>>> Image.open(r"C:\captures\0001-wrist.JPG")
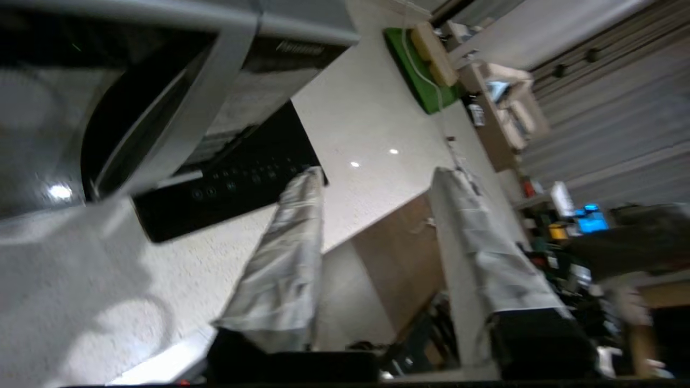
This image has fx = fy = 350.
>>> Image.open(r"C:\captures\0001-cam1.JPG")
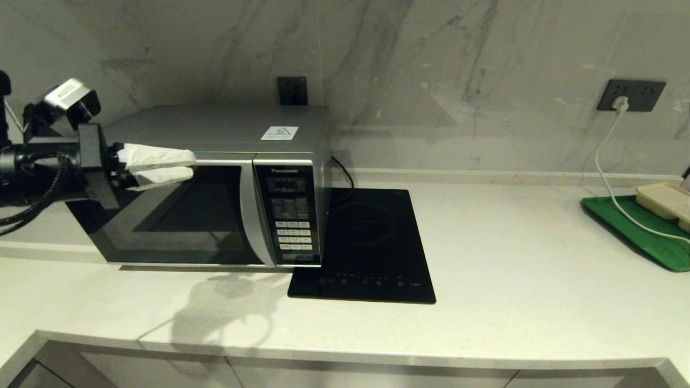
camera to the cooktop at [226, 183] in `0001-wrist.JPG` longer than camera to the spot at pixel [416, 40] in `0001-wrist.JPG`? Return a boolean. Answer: false
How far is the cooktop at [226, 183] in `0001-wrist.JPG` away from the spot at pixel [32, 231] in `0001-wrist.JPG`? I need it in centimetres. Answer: 19.4 cm
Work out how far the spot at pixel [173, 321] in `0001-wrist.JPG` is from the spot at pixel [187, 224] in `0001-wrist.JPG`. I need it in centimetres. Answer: 10.2 cm
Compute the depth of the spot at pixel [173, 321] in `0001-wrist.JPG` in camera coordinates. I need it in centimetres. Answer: 34.6 cm
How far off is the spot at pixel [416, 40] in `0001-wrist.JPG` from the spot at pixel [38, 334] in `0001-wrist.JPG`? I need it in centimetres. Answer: 115.2 cm
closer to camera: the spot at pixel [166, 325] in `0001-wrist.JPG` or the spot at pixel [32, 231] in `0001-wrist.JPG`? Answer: the spot at pixel [32, 231] in `0001-wrist.JPG`
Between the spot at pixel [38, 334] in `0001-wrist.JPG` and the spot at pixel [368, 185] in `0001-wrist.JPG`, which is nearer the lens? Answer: the spot at pixel [38, 334] in `0001-wrist.JPG`
